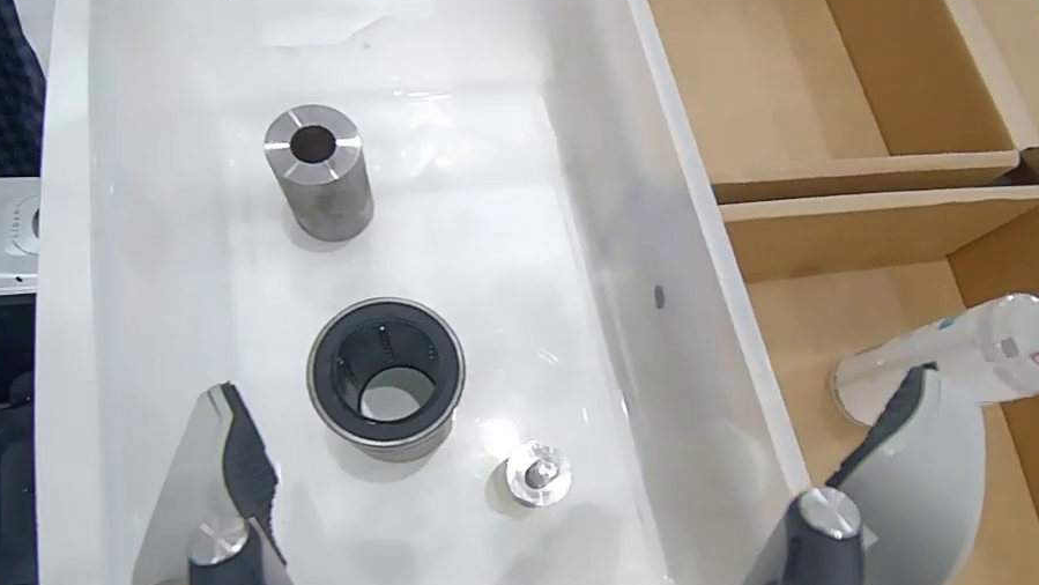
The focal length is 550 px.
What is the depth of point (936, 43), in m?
0.29
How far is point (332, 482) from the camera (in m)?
0.24
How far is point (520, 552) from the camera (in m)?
0.24
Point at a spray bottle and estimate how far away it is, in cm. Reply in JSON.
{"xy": [1029, 325], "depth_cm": 18.7}
